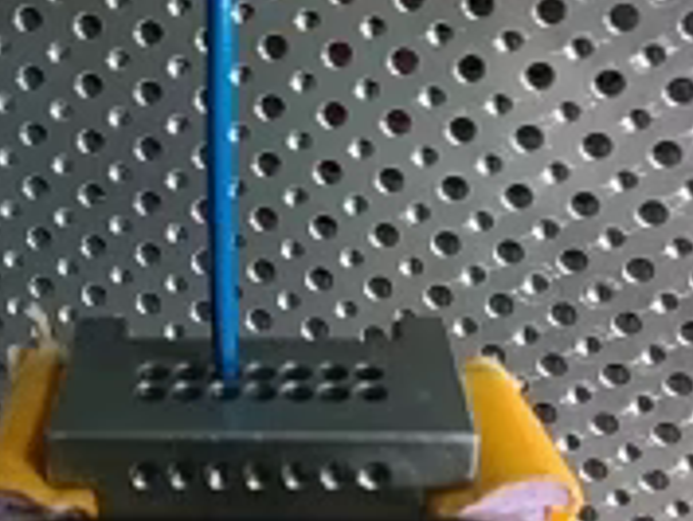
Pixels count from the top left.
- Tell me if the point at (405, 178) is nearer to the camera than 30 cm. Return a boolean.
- false
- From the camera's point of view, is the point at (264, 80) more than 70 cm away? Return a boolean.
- false
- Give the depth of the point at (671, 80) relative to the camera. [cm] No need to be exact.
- ~35 cm
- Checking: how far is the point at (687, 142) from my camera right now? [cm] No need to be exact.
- ~36 cm
